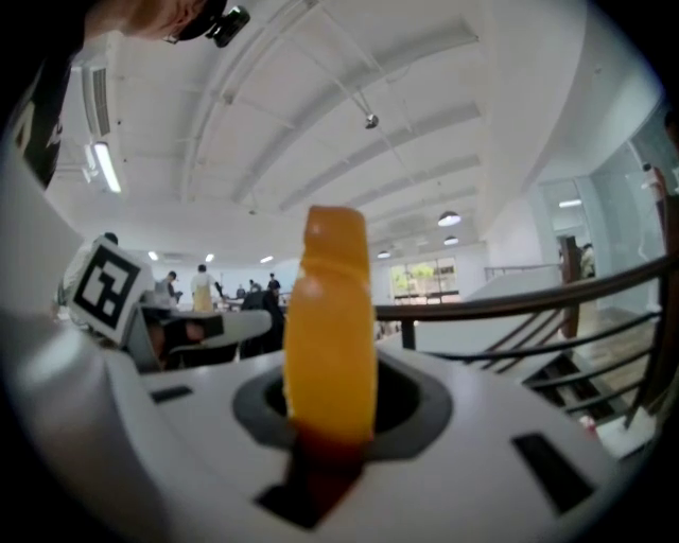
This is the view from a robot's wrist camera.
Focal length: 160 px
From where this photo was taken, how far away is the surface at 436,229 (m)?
The camera is 5.477 m from the surface at 436,229.
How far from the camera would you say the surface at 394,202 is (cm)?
Looks like 445.4 cm.
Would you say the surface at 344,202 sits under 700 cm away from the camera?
yep
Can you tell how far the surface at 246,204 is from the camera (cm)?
About 366.6 cm from the camera.
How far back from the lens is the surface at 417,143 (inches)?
About 96.7 in from the camera.
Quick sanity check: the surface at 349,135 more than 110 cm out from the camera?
yep
